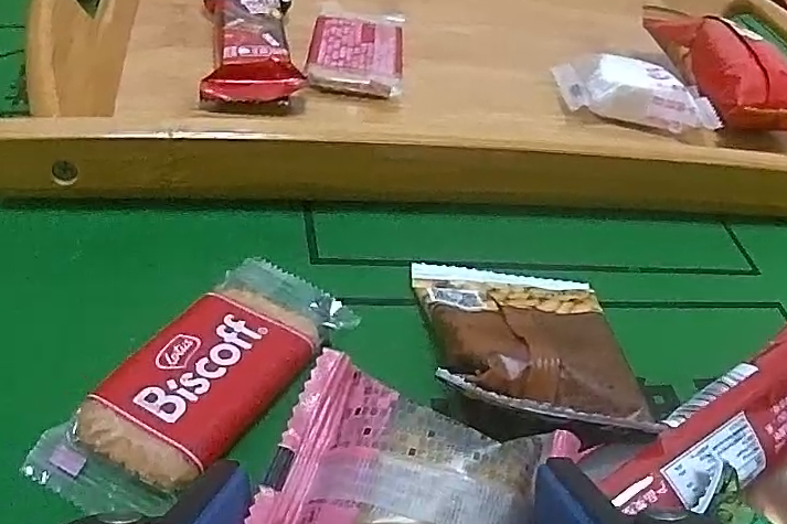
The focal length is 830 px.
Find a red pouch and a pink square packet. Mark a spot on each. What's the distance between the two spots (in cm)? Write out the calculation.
Red pouch: pixel (734, 75), depth: about 31.9 cm
Pink square packet: pixel (358, 52), depth: about 30.8 cm
Difference in the image plane: about 15.6 cm
Depth difference = 31.9 - 30.8 = 1.1 cm
Total distance = sqrt(difference in the image plane^2 + depth difference^2) = sqrt(15.6^2 + 1.1^2) = 15.6 cm
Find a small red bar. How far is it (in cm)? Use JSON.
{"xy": [245, 52], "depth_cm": 27.7}
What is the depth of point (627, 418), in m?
0.19
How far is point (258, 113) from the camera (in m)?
0.28
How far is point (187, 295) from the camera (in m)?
0.22
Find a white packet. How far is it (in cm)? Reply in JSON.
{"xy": [631, 93], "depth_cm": 30.5}
